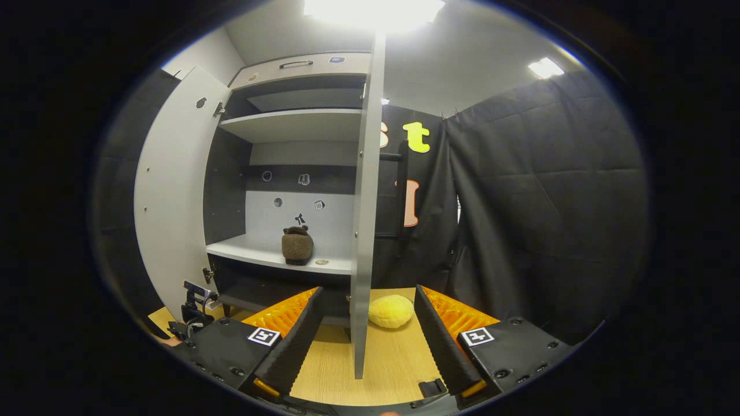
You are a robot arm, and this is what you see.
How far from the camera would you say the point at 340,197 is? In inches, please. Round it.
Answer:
The camera is 28in from the point at 340,197.
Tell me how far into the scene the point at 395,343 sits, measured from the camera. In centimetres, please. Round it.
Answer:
About 49cm.
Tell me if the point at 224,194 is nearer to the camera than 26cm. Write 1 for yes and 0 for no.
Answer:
0
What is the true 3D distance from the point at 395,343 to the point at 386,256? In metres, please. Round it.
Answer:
0.63m
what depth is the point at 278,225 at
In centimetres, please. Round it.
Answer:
68cm.
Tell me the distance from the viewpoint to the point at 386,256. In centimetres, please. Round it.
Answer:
Around 108cm.
